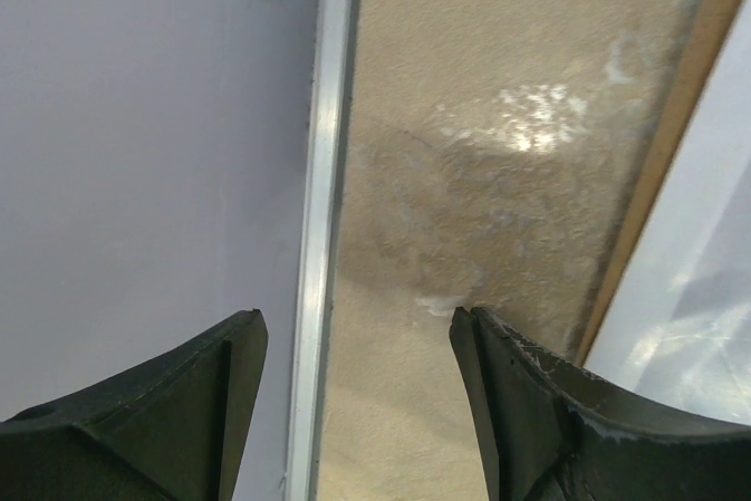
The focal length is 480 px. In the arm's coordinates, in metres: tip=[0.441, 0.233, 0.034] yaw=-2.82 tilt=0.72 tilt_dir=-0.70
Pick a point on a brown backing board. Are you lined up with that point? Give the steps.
Brown backing board: pixel (693, 74)
Spot straight below the gripper: (386, 301)
Offset right in the image ≈ 0.080 m
Offset up in the image ≈ 0.071 m
Image right, in the arm's axes = (cos(yaw), sin(yaw)) = (cos(-2.82), sin(-2.82)) = (-0.949, -0.316)
Image up, in the arm's axes = (-sin(yaw), cos(yaw)) = (0.316, -0.949)
Move = offset right × image right + offset up × image up = 0.080 × (-0.949, -0.316) + 0.071 × (0.316, -0.949) = (-0.053, -0.093) m
Target = tip + move = (0.441, 0.233) + (-0.053, -0.093) = (0.388, 0.140) m
Distance to move = √((-0.053)² + (-0.093)²) = 0.107 m
Lined up (within 0.02 m)? 0.107 ≥ 0.02, so no
